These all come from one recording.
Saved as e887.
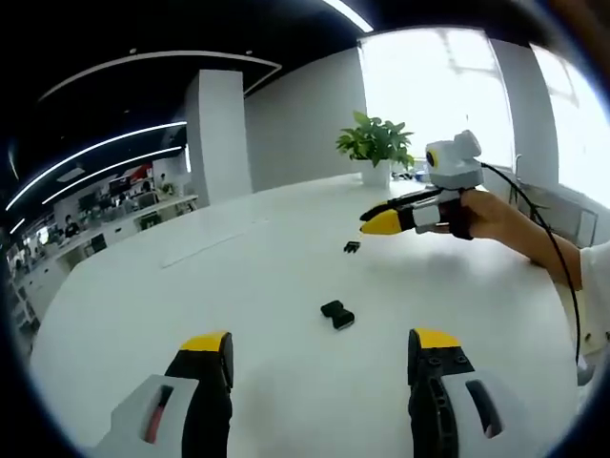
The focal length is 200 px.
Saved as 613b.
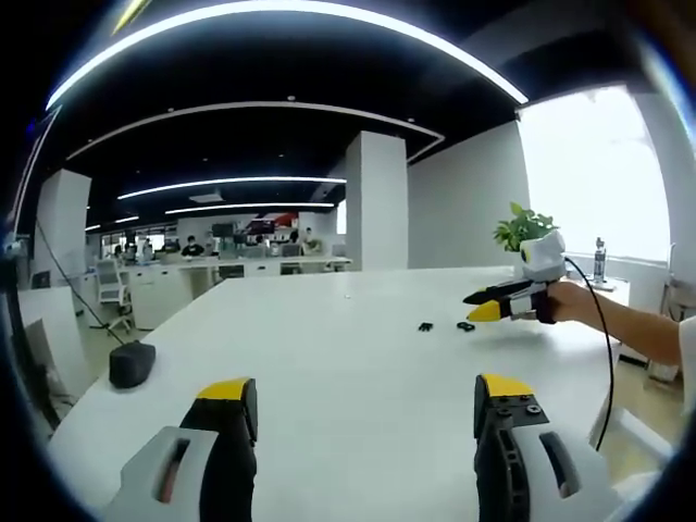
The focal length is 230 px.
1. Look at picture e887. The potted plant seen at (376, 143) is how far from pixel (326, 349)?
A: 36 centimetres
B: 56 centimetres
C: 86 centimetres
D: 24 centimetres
C
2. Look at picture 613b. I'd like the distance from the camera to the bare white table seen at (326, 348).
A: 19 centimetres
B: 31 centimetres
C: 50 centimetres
B
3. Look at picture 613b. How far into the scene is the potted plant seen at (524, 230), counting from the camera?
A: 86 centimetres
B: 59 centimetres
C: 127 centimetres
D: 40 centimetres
A
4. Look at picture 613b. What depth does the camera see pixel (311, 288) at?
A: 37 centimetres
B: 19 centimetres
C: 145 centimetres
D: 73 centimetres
D
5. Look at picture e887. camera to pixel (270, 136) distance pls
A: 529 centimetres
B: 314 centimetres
B
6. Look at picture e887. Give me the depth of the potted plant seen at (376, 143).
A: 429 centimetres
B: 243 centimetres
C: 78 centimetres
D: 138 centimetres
C
